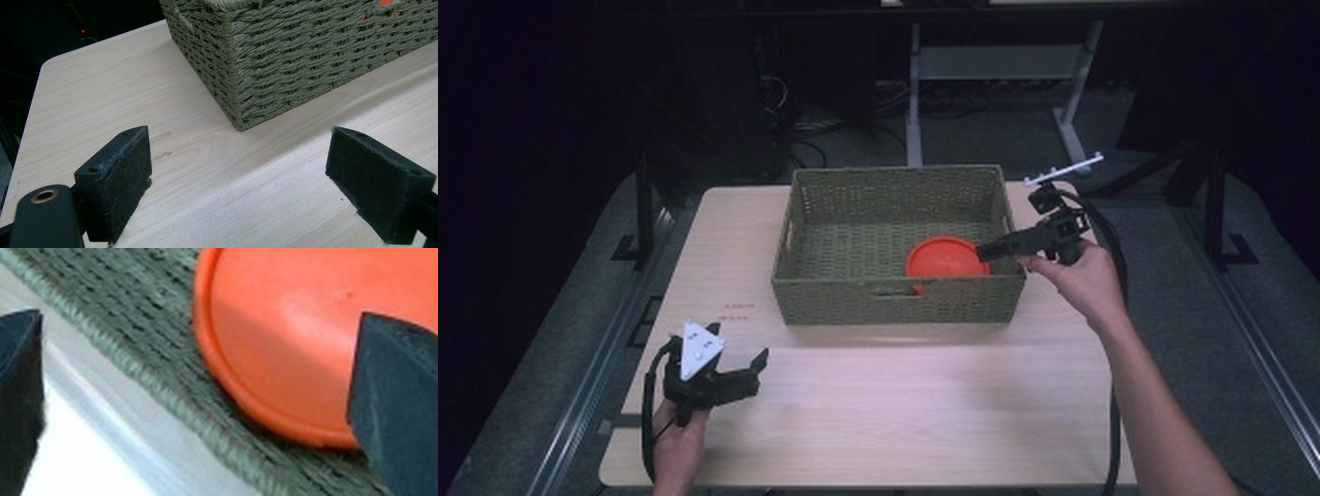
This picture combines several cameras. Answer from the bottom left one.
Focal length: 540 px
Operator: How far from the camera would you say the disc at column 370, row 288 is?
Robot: 0.255 meters.
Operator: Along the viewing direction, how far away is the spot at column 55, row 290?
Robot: 0.184 meters.
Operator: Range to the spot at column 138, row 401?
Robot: 0.294 meters.
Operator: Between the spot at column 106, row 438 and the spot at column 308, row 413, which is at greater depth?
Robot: The spot at column 106, row 438.
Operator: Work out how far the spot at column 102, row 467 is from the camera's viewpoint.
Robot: 0.290 meters.
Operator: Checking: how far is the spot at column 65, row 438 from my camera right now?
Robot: 0.302 meters.
